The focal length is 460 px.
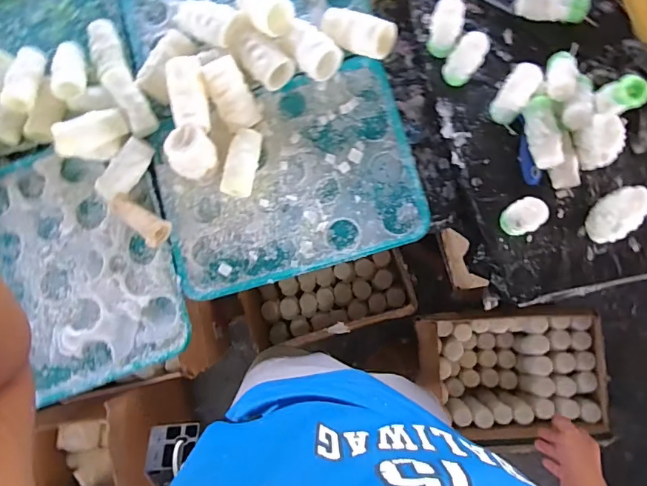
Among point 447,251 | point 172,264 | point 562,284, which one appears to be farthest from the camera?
point 447,251

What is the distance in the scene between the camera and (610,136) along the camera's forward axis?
0.641 metres

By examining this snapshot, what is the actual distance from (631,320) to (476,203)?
95.5 centimetres

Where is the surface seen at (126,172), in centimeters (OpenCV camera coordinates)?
(-34.0, -12.2, 79.4)

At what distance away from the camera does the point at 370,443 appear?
0.406m

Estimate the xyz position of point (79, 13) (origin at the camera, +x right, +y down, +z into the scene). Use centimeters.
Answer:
(-46.8, -44.0, 88.0)

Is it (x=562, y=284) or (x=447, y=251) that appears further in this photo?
(x=447, y=251)

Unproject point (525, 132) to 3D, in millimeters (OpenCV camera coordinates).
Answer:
(307, -168, 695)

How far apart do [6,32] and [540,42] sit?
38.45 inches

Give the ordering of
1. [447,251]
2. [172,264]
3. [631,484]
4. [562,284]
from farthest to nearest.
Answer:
[631,484], [447,251], [172,264], [562,284]

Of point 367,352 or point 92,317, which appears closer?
point 92,317

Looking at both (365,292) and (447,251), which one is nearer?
(447,251)

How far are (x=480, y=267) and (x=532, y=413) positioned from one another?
0.618 metres

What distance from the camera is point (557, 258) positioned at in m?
0.705

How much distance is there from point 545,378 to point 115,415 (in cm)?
104.5

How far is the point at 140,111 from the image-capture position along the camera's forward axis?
0.797 metres

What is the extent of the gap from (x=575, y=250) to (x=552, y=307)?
516 mm

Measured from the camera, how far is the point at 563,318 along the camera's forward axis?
45.82 inches

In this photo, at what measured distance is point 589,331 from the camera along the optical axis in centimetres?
116.4

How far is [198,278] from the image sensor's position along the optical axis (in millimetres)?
786

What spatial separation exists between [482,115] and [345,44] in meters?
0.255

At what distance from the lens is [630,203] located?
0.613 meters

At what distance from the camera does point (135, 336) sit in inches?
30.66
